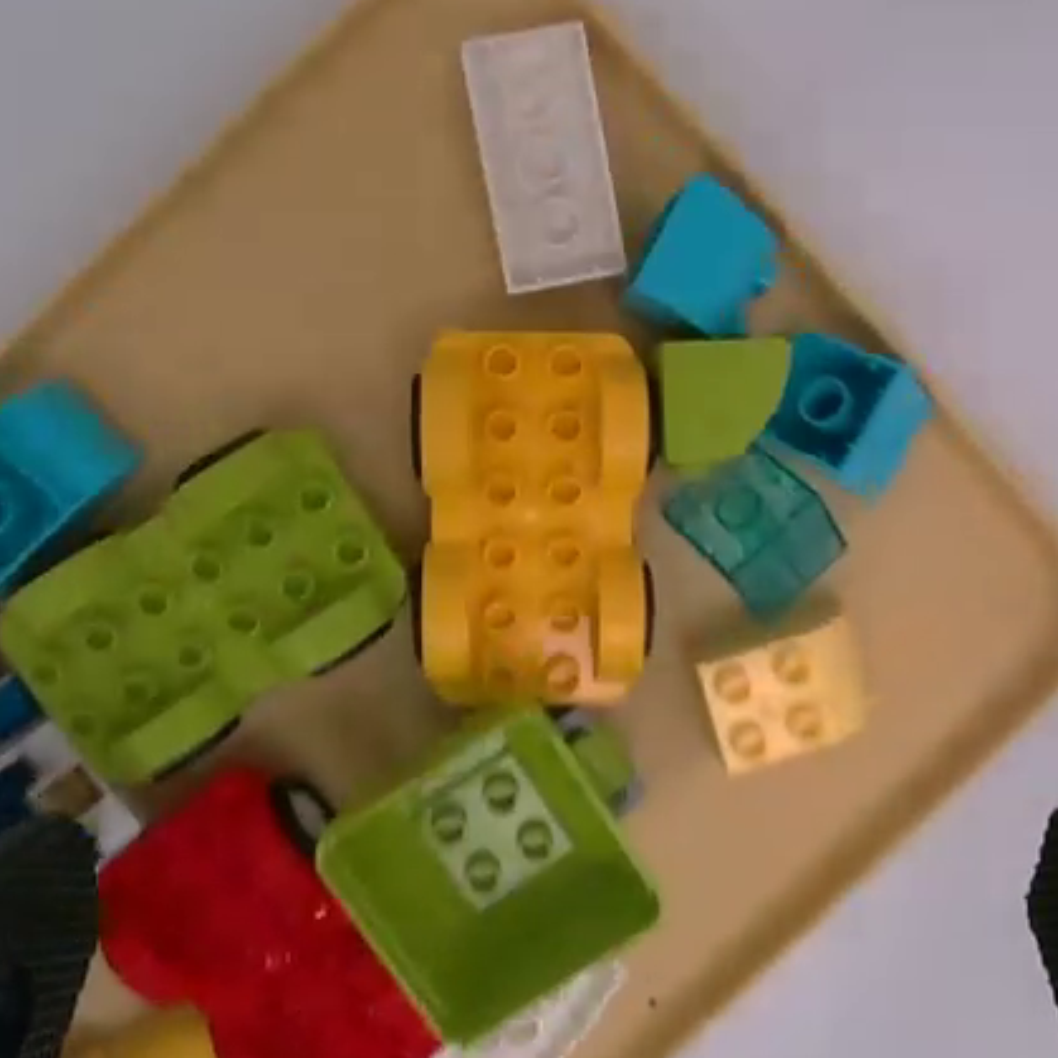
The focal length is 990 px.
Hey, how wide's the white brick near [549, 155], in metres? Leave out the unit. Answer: 0.033
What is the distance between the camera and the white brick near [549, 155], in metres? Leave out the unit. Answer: 0.259
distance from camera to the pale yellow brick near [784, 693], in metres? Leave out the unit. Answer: 0.269
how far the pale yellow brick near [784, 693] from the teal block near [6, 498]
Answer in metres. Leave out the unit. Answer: 0.207
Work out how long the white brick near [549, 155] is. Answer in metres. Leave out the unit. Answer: 0.067
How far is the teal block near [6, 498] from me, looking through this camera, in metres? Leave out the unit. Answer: 0.244
